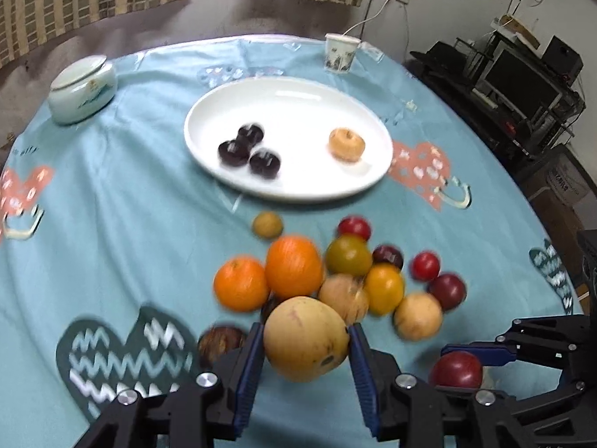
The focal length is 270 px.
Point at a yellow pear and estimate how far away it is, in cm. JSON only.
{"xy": [306, 344], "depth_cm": 9.9}
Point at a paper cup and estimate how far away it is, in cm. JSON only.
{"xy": [339, 53], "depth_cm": 42.0}
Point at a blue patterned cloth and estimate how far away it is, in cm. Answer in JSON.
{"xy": [107, 227], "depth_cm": 21.5}
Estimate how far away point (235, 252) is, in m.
0.236
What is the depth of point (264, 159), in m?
0.256
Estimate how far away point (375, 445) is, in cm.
17.4
